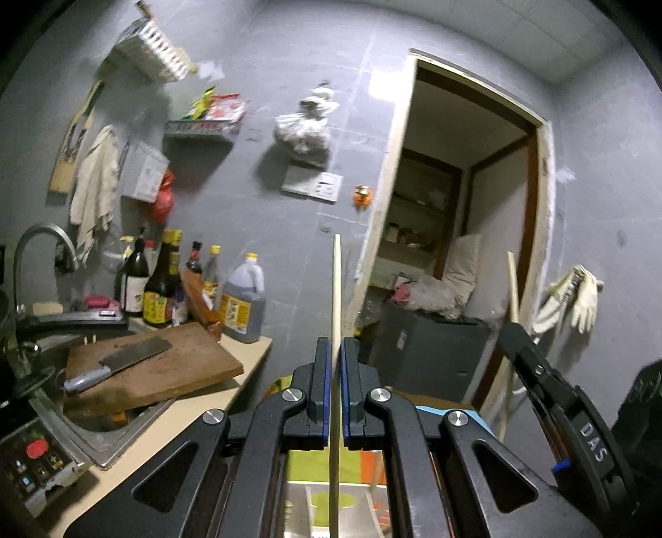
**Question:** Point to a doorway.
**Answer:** (455, 248)

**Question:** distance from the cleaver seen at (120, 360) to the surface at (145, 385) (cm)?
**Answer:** around 10.2 centimeters

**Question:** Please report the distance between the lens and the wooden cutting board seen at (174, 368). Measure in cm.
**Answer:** around 38.9 centimeters

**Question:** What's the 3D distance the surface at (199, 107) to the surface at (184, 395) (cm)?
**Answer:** around 82.9 centimeters

